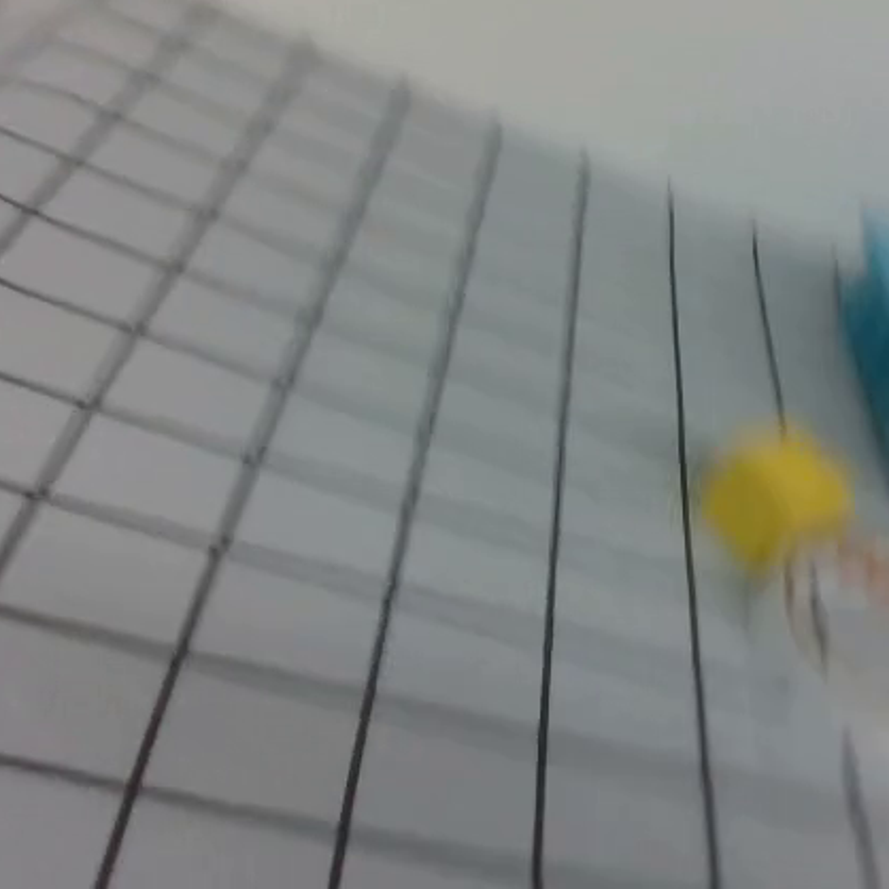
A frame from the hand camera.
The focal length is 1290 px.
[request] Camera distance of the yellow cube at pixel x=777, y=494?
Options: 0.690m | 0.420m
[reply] 0.420m
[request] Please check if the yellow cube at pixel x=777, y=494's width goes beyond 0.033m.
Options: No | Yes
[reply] Yes
